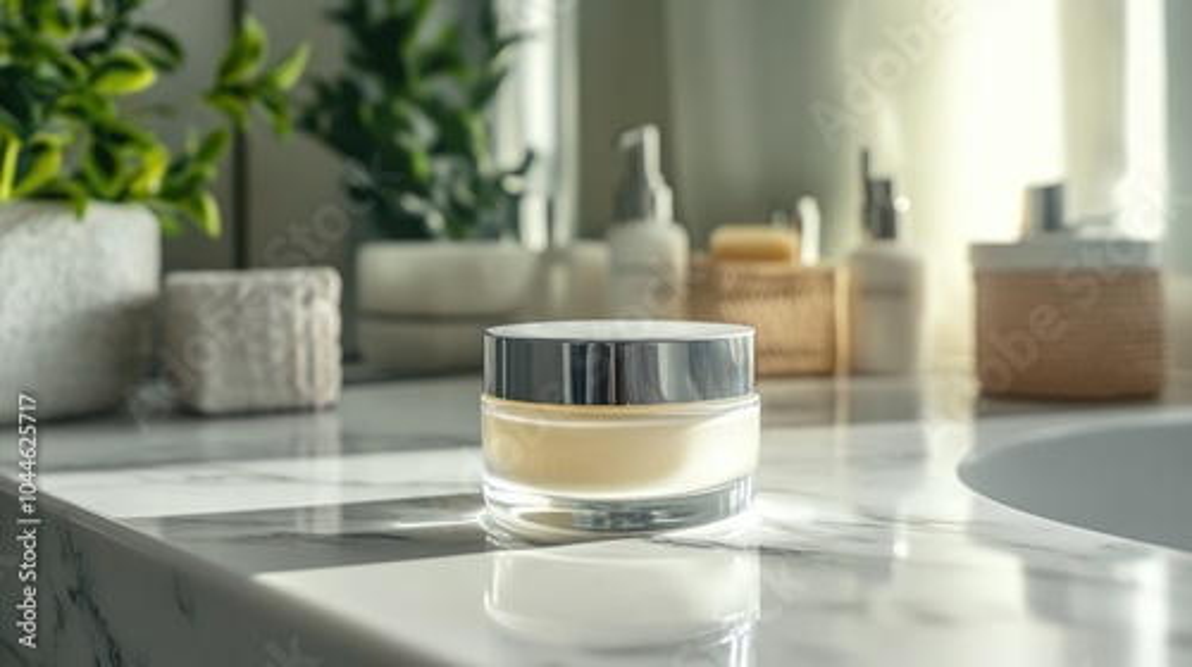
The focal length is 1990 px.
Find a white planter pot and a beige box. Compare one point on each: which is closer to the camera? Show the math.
White planter pot: at (437, 301), depth ~ 140.9 cm
Beige box: at (1071, 322), depth ~ 119.1 cm
Depths: 119.1 < 140.9
Closer to the camera: beige box
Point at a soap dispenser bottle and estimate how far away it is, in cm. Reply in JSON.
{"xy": [885, 287], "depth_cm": 133.6}
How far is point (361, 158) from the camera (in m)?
1.40
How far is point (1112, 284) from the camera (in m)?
1.19
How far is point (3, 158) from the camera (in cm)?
111.4
